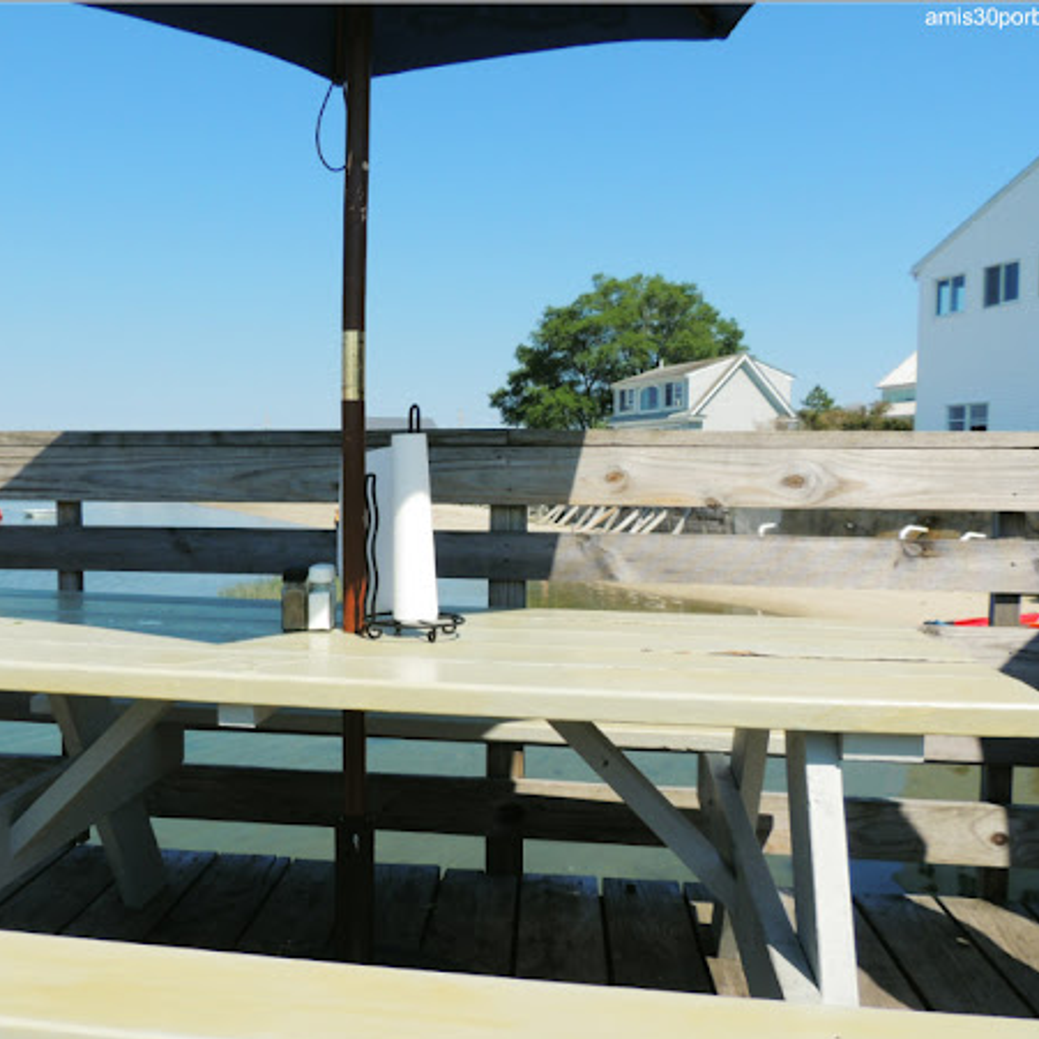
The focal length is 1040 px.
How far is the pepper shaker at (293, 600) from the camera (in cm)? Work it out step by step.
Edges: (293, 568), (294, 632)
True size ≈ 13.0 cm
Size in the image = √((294 − 293)² + (632 − 568)²) = 64 px
Distance from the camera = focal length × true size ÷ size in the image = 1040 × 13.0 ÷ 64 = 211.2 cm
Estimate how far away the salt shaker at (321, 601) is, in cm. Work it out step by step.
Edges: (320, 563), (321, 631)
True size ≈ 13.6 cm
Size in the image = √((321 − 320)² + (631 − 563)²) = 68 px
Distance from the camera = focal length × true size ÷ size in the image = 1040 × 13.6 ÷ 68 = 208.0 cm
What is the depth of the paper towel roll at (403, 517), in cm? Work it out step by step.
Edges: (393, 435), (405, 624)
True size ≈ 36.2 cm
Size in the image = √((405 − 393)² + (624 − 435)²) = 189 px
Distance from the camera = focal length × true size ÷ size in the image = 1040 × 36.2 ÷ 189 = 199.2 cm
